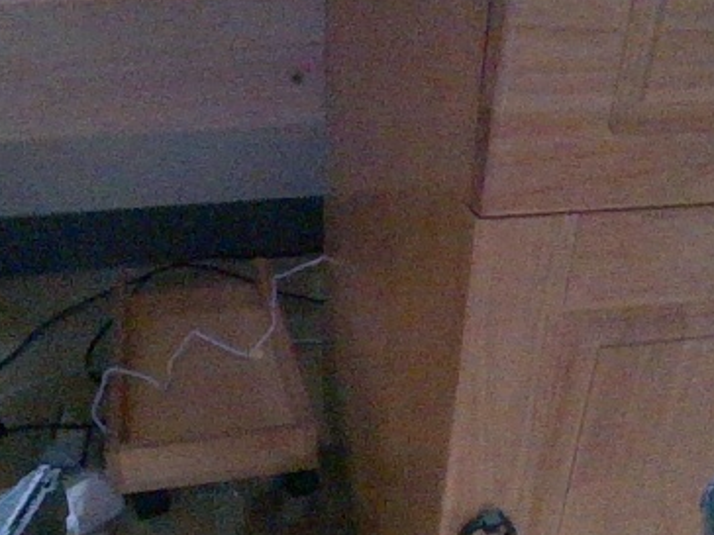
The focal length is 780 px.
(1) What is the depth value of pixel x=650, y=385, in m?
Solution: I'd say 0.500 m.
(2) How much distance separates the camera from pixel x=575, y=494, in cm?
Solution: About 53.9 cm.
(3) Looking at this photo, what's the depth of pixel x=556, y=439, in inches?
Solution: 20.1 in from the camera.
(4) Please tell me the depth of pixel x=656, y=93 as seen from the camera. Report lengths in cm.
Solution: 40.0 cm from the camera.
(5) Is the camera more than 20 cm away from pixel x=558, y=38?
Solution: Yes.
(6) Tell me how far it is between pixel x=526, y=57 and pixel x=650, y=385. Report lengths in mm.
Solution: I get 237 mm.
